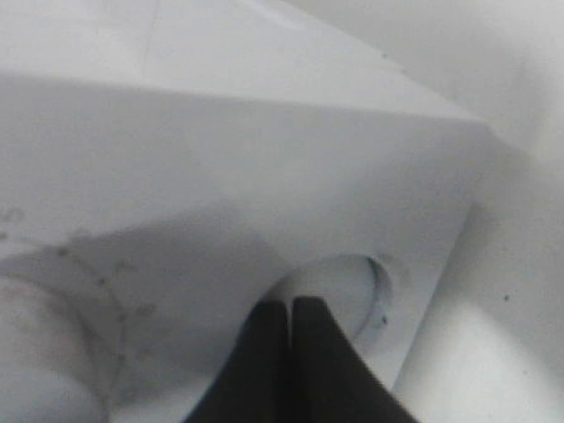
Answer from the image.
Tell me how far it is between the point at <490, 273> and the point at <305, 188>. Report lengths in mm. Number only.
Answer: 66
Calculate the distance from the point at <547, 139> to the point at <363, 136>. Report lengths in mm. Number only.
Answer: 54
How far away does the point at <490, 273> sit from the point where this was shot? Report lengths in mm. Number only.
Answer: 149
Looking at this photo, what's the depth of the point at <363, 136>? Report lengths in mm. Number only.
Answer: 105
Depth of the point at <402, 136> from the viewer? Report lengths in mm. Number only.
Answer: 109
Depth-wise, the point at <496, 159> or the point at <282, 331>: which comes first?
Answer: point at <282, 331>
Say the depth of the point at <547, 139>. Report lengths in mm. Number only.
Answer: 137
